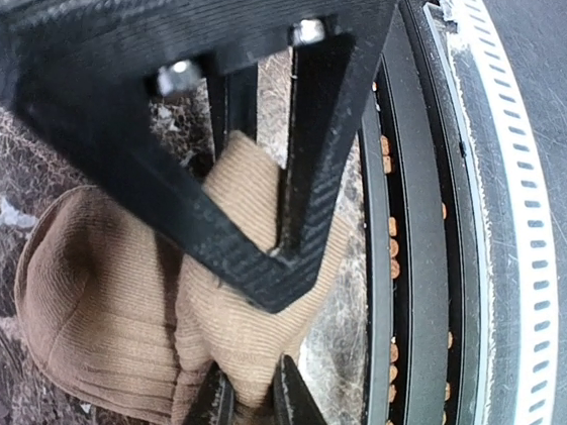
> How do I reposition the tool tip sideways and up or down so it's aimed at the plain tan ribbed sock at x=220, y=328?
A) left by 0.3 in / down by 0.9 in
B) left by 0.3 in / up by 0.9 in
B)
